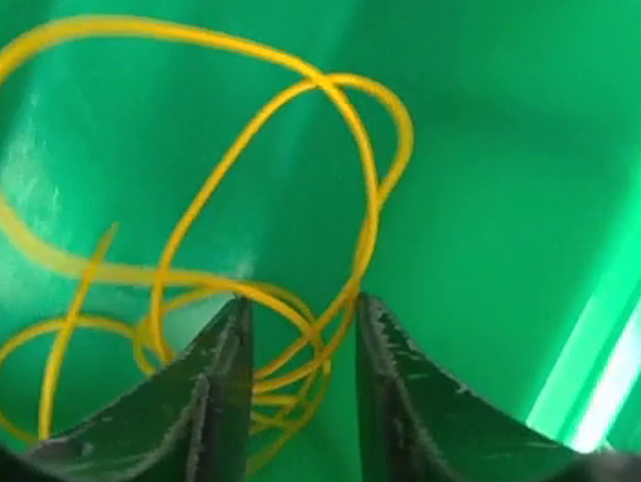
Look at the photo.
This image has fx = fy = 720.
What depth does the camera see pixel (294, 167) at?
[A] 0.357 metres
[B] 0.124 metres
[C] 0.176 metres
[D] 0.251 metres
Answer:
C
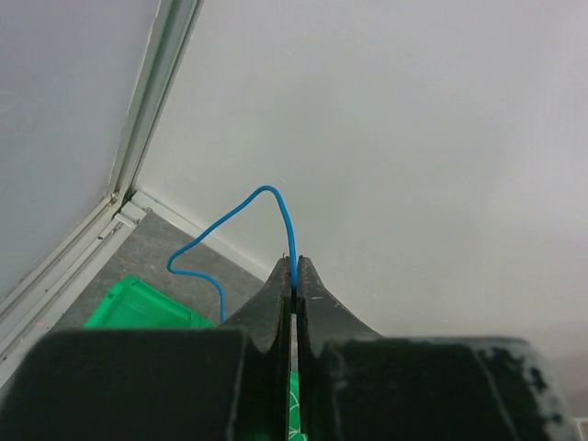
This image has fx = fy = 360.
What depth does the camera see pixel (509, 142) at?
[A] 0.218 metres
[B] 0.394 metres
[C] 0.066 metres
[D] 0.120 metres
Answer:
B
